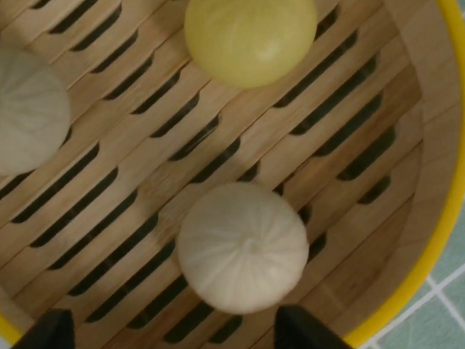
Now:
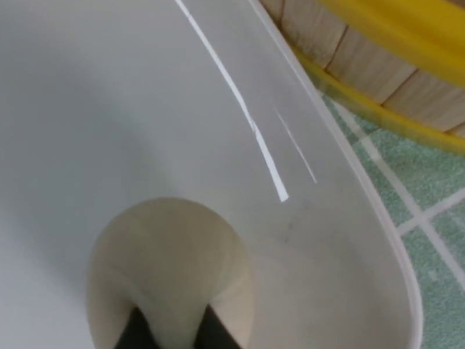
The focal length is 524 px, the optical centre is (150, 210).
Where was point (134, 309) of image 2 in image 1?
on the gripper
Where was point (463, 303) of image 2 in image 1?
out of view
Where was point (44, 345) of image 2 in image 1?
out of view
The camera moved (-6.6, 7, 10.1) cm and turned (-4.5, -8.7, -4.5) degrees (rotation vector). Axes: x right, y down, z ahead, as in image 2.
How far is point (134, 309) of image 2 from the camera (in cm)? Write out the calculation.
Match in image 1: it moves with the camera, so can't triangulate
Estimated depth ~ 11.5 cm
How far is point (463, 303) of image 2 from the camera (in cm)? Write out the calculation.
Match in image 1: out of view, so can't triangulate
Estimated depth ~ 16.2 cm
